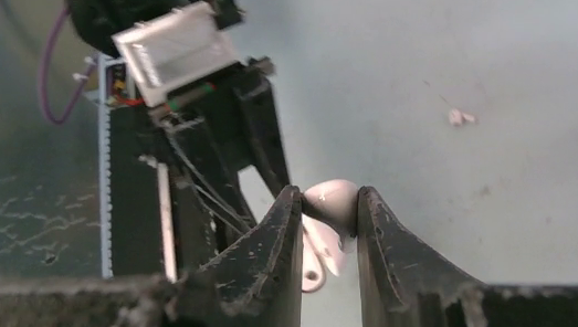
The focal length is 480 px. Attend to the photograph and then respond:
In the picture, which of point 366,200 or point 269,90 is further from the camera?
point 269,90

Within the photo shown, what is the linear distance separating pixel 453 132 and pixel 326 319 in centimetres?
25.5

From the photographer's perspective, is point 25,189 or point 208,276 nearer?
point 208,276

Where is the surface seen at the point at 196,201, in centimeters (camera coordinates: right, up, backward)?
(-10.5, -4.3, -56.0)

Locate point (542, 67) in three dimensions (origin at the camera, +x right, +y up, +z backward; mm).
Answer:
(313, 118, -556)

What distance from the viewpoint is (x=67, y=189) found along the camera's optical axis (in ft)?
1.94

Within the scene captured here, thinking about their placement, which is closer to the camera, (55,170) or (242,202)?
(242,202)

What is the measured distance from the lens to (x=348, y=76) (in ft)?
1.95

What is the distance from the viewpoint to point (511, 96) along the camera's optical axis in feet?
1.80

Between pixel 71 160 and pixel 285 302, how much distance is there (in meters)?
0.58

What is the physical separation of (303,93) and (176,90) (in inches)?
13.13

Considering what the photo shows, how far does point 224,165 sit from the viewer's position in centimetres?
30.0

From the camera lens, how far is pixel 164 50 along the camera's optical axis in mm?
235

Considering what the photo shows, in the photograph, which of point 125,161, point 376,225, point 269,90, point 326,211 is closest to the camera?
point 376,225

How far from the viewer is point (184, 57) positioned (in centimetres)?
24.4

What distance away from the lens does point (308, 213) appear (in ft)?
0.47

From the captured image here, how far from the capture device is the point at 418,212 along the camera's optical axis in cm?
51.6

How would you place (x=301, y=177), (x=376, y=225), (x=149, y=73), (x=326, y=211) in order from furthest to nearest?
1. (x=301, y=177)
2. (x=149, y=73)
3. (x=326, y=211)
4. (x=376, y=225)

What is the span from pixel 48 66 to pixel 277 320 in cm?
69.6

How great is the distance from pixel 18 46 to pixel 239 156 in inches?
20.31

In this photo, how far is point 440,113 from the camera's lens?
55.5 centimetres

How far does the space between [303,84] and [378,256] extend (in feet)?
1.72

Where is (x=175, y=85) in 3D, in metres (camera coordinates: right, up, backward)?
(-0.063, 0.044, -0.271)
